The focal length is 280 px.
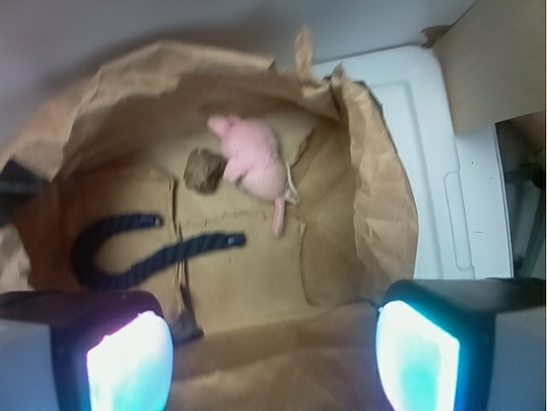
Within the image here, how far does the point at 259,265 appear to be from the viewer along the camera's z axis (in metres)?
0.252

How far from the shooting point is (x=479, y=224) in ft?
0.761

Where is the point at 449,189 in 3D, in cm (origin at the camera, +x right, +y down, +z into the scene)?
(16.1, -1.6, 23.2)

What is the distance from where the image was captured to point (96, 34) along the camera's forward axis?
0.145 m

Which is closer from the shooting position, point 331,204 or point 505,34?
point 505,34

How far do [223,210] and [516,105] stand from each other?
22.1cm

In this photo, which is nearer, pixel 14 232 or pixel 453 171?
pixel 14 232

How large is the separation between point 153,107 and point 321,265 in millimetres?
185

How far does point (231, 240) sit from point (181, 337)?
98 millimetres

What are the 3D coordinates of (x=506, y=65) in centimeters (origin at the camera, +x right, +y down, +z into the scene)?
(15.2, -8.8, 15.4)

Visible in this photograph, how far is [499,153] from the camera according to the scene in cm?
22.7

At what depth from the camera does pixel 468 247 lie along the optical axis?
23.4cm

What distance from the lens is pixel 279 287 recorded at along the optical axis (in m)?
0.251

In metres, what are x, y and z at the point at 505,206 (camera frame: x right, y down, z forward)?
(0.216, -0.002, 0.230)

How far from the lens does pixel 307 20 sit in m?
0.172

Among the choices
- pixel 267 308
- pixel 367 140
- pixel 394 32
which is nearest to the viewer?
pixel 367 140

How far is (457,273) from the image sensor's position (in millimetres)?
236

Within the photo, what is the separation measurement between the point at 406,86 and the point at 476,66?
0.179 ft

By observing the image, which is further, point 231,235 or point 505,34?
point 231,235

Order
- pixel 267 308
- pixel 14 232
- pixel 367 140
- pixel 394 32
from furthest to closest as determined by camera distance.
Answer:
pixel 267 308, pixel 394 32, pixel 14 232, pixel 367 140

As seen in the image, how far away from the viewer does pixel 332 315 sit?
0.237 m

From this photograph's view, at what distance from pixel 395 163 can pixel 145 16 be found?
147 mm

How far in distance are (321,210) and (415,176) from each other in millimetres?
84
